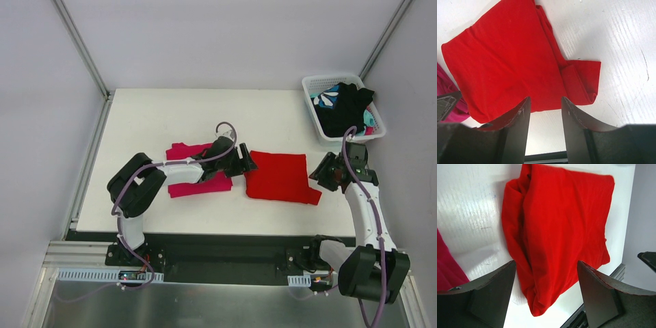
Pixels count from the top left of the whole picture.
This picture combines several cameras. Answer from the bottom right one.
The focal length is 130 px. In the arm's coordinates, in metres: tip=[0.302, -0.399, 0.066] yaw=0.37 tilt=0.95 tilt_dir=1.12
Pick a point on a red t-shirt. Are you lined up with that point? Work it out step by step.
Red t-shirt: at (563, 222)
Going straight down, the gripper lands at: (538, 262)
Gap right in the picture ≈ 0.053 m
Gap up in the picture ≈ 0.040 m
Picture right, in the arm's axes = (cos(yaw), sin(yaw)) = (cos(0.37), sin(0.37)) = (0.932, 0.362)
Picture up, in the arm's axes = (-sin(yaw), cos(yaw)) = (-0.362, 0.932)
Move = gap right * picture right + gap up * picture up = 0.053 * (0.932, 0.362) + 0.040 * (-0.362, 0.932) = (0.035, 0.056) m
New position = tip + move = (0.302, -0.399) + (0.035, 0.056) = (0.337, -0.343) m
Length of the move = sqrt(0.035^2 + 0.056^2) = 0.066 m
Lined up (within 0.02 m)? 0.066 >= 0.02, so no
